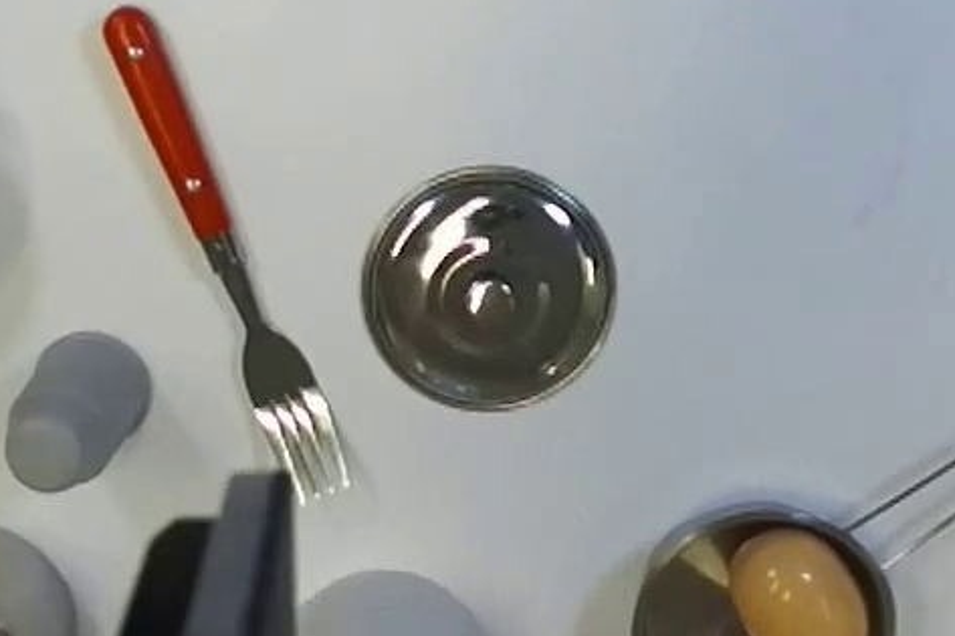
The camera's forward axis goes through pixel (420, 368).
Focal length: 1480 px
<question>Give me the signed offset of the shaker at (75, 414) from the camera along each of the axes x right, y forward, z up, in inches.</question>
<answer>-4.5, 19.5, -0.6</answer>
